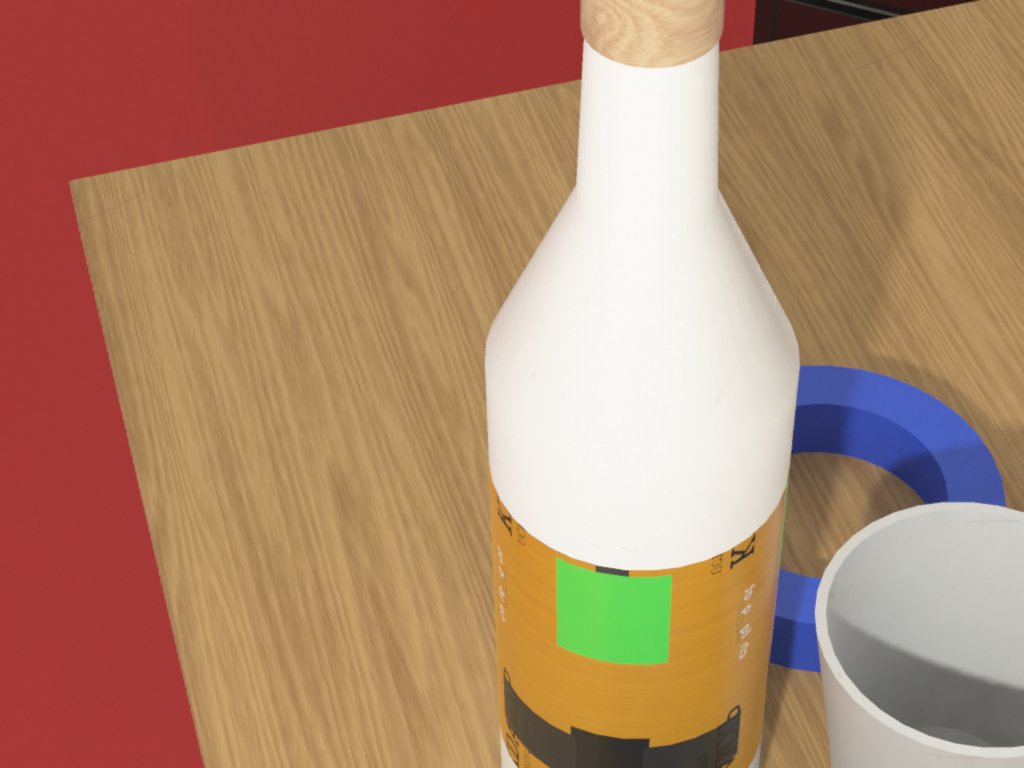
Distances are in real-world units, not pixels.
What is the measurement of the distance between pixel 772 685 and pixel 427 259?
9.02 inches

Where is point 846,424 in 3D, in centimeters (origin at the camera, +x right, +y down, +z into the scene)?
(11.3, 1.4, 75.5)

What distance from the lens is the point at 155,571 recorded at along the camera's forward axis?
1.65 m

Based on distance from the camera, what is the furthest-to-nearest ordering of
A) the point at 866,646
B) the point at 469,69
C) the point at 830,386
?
1. the point at 469,69
2. the point at 830,386
3. the point at 866,646

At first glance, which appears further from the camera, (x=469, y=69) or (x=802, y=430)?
(x=469, y=69)

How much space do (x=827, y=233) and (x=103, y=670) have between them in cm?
88.9

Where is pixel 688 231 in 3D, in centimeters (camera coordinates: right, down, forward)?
(3.9, -3.4, 49.3)

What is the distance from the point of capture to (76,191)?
871 mm

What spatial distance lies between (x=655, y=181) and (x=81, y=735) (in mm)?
1156

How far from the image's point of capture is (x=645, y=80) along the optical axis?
46.2cm

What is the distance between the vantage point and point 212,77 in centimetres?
206.3

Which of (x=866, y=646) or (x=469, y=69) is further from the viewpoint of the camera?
(x=469, y=69)

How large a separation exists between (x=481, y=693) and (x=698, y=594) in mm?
166

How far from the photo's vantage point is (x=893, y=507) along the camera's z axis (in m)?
0.75

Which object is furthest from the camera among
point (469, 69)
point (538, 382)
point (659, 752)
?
point (469, 69)

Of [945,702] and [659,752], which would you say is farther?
[945,702]

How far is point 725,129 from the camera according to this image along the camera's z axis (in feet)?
2.92

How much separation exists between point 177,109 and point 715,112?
5.254ft

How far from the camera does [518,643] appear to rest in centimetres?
58.7

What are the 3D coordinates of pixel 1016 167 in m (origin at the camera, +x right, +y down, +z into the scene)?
(0.196, -0.084, 0.869)

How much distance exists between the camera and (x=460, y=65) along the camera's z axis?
81.41 inches

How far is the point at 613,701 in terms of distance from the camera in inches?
22.76

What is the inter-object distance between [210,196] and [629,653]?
14.41 inches
